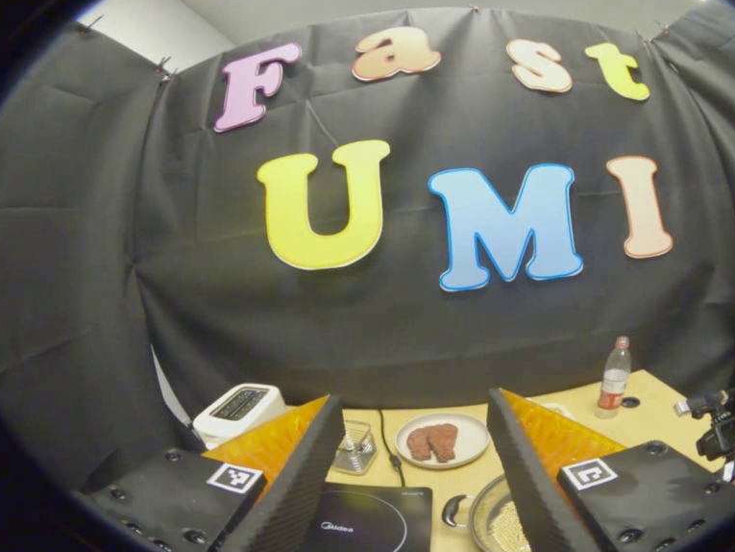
At what distance from the camera does the plate located at x=442, y=439 appear in millimetres? Answer: 588
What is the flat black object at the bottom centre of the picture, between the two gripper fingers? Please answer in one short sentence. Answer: It is a cooktop.
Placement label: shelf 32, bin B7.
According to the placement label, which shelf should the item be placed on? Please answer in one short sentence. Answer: The item should be placed on shelf 32.
How far are pixel x=271, y=281 and the plate located at x=442, y=439 from each other in millimetres? Answer: 616
What's the as-the-crow-flies distance from pixel x=198, y=225 to the white appliance located at x=238, y=411 in millimetres? Answer: 606
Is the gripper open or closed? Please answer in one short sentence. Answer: The gripper is open.
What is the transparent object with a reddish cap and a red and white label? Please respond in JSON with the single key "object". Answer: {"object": "bottle"}
